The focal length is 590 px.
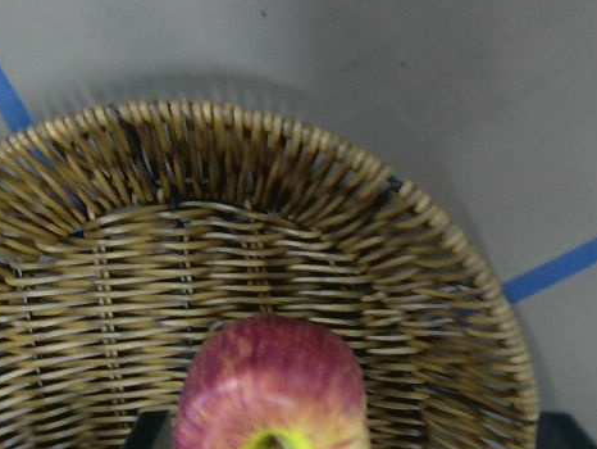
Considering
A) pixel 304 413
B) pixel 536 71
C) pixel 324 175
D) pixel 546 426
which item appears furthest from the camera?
pixel 536 71

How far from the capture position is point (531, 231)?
233 millimetres

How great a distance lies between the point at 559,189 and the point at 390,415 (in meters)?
0.111

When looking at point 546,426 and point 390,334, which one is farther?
point 390,334

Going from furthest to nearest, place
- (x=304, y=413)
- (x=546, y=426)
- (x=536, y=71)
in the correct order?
(x=536, y=71)
(x=304, y=413)
(x=546, y=426)

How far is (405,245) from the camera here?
0.212m

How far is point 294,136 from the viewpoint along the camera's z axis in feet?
0.626

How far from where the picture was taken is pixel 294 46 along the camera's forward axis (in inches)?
8.58

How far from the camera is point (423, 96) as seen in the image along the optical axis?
22.3 centimetres

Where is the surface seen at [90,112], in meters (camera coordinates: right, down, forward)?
(-0.065, -0.035, 0.184)

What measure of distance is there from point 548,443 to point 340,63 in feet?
0.473

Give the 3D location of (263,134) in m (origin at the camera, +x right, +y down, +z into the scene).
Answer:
(-0.011, -0.029, 0.192)

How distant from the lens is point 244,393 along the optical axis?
16.8cm

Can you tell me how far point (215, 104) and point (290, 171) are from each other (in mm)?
35

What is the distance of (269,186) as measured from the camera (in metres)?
0.211

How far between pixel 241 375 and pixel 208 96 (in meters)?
0.104

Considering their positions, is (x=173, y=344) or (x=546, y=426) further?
(x=173, y=344)

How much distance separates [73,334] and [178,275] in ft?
0.156

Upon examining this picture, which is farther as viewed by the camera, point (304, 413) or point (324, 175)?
point (324, 175)

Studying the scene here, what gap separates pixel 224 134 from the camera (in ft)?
0.630

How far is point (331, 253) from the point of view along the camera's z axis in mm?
223

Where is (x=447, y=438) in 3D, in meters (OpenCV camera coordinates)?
(0.059, 0.085, 0.234)

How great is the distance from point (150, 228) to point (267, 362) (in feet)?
0.247
